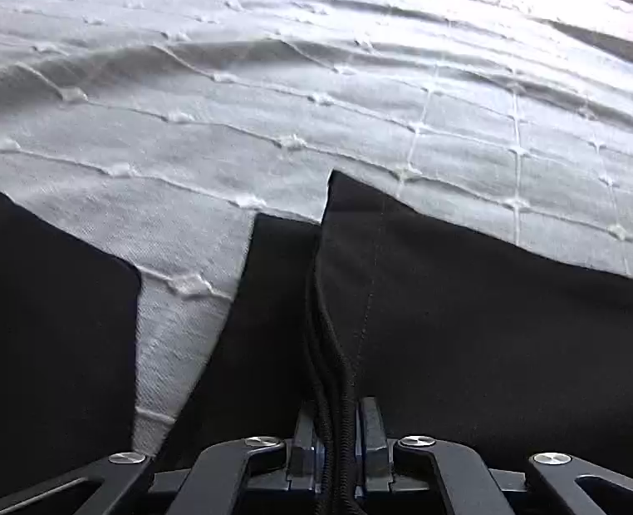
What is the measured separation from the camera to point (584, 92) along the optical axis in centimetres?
56.6

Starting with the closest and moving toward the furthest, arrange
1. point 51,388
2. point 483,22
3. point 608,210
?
point 51,388 < point 608,210 < point 483,22

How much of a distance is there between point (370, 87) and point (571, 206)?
0.569 ft

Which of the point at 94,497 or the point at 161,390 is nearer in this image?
the point at 94,497

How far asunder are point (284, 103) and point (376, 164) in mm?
82

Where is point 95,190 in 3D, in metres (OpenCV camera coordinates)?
(-0.109, -0.033, 0.294)

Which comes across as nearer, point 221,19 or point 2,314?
point 2,314

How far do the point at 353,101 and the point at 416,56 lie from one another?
0.500 ft

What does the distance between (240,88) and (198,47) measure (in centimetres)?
5.6

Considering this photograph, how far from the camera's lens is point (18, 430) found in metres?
0.158

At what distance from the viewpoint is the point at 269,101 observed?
0.400 metres

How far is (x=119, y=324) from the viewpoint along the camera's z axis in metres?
0.214

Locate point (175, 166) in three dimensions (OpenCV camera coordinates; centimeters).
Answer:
(-7.5, -4.8, 32.3)

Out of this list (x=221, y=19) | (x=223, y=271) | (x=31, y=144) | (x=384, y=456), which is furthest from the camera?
(x=221, y=19)

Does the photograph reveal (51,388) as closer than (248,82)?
Yes

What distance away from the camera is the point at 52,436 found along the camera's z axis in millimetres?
164

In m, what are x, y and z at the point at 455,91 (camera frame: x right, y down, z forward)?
(0.111, -0.135, 0.483)

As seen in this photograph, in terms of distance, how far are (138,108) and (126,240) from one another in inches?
5.00

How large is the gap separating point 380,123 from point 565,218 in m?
0.135

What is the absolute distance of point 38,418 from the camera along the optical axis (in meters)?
0.167

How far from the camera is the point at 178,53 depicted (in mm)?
418

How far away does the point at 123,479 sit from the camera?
0.086 metres

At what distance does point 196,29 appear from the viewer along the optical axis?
1.563ft
